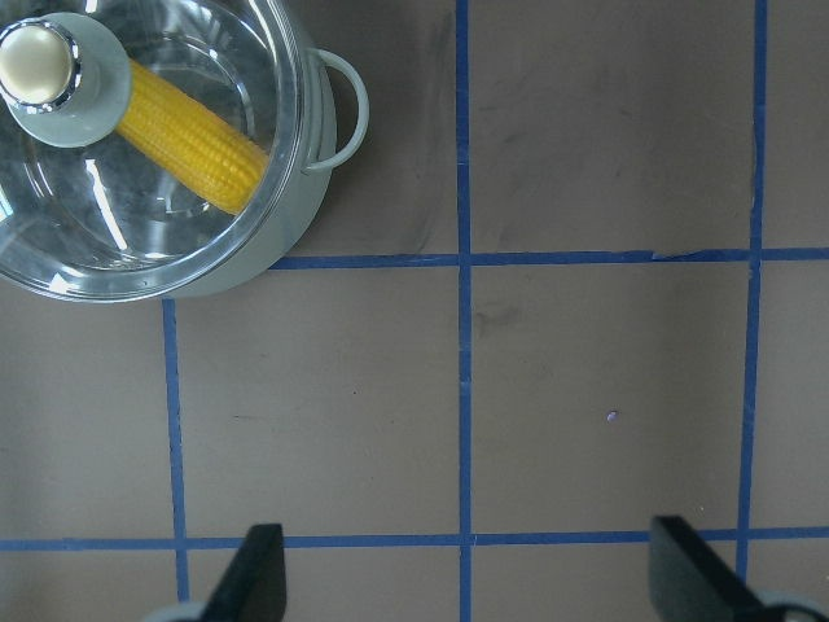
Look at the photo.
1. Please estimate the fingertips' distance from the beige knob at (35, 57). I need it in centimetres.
29.2 cm
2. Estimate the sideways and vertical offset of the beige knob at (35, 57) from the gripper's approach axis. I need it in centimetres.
left by 19.5 cm, up by 16.7 cm
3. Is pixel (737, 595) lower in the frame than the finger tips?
yes
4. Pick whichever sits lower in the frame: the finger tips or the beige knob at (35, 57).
the finger tips
